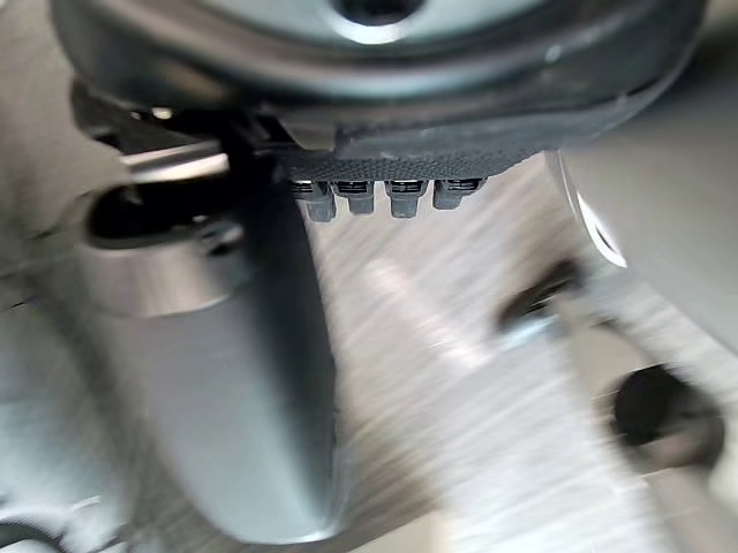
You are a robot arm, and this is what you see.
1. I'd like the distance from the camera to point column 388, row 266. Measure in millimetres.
696
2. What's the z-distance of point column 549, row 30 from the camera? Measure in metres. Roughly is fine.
0.04
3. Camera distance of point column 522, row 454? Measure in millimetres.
768
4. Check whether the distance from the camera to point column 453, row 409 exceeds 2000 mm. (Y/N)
N
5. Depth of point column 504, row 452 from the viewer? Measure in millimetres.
777
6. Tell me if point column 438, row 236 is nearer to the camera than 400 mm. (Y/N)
N
